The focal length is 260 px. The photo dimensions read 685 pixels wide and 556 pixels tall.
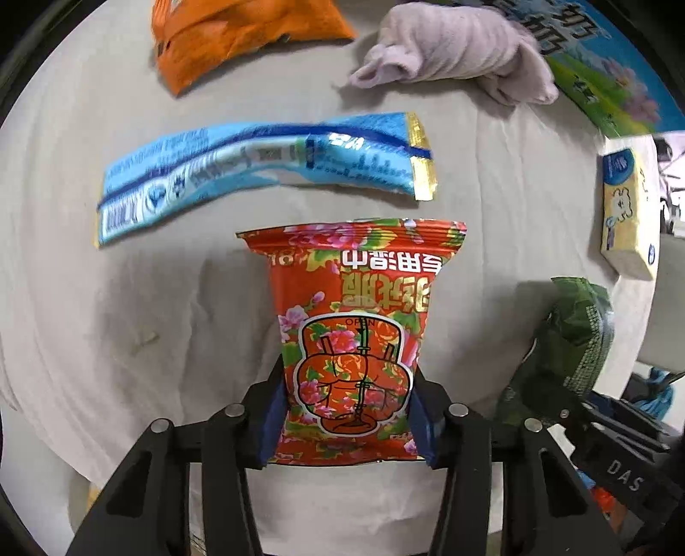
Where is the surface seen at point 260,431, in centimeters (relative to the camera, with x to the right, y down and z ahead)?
(-2.4, 4.1, 6.4)

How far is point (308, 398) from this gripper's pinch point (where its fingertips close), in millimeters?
45

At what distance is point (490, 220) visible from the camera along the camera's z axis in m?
0.137

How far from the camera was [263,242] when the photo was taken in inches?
3.20

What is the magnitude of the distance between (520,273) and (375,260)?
0.122 m

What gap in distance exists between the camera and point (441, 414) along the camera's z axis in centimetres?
7.1

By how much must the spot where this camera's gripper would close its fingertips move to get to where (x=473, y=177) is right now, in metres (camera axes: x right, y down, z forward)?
(0.078, -0.101, 0.005)

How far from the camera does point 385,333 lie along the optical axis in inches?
3.26

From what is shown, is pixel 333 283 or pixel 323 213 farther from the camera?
pixel 323 213

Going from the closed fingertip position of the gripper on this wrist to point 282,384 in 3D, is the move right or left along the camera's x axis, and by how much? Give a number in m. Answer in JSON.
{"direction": "left", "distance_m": 0.022}

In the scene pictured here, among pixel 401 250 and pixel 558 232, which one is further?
pixel 558 232

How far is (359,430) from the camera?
0.090 metres

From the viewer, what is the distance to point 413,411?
0.084 meters

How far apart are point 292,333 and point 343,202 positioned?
0.073 metres

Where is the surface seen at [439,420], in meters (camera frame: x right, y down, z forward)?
(0.029, 0.040, 0.069)

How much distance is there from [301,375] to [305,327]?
18mm

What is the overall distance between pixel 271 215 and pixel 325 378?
7.9 cm

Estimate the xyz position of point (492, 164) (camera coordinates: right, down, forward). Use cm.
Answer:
(9.6, -8.0, 13.7)

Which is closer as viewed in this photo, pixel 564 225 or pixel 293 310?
pixel 293 310

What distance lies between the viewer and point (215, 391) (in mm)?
118

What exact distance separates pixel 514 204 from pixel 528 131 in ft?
0.258

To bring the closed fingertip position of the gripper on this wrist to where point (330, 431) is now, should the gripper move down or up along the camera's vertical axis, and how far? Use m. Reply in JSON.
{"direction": "down", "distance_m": 0.020}

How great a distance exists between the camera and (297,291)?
8.2 cm

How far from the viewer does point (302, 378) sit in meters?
0.086

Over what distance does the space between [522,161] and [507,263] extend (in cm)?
8.1
